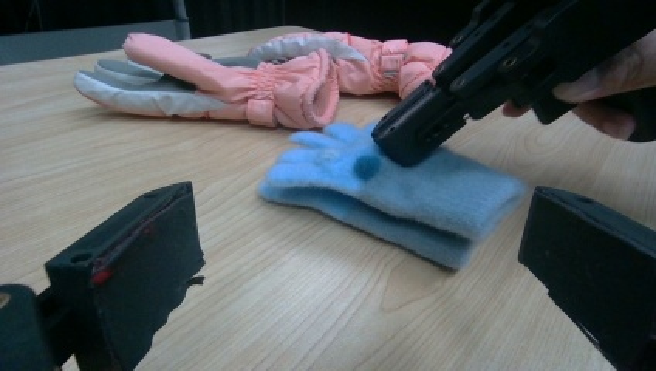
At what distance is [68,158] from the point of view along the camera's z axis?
0.23 metres

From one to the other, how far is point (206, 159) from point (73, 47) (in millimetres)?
1650

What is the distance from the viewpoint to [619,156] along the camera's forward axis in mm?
273

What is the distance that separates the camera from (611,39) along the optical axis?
0.12m

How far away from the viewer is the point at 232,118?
0.27 meters

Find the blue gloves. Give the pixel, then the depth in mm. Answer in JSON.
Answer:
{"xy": [401, 197], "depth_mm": 167}

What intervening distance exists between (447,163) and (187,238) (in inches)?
5.36

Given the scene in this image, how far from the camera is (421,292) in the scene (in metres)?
0.15

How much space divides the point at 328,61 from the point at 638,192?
9.69 inches

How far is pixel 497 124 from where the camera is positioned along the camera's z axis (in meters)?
0.31

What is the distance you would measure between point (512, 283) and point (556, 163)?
0.15 m

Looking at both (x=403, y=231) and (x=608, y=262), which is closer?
(x=608, y=262)

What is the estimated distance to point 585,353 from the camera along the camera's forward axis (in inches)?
5.34

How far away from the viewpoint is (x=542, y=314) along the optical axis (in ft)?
0.49

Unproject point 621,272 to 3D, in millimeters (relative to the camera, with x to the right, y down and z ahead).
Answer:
(56, 17, 64)

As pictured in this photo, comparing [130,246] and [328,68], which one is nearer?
[130,246]

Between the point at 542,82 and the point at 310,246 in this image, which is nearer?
the point at 542,82

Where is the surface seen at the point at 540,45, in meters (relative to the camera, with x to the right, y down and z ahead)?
(0.078, -0.052, 0.123)
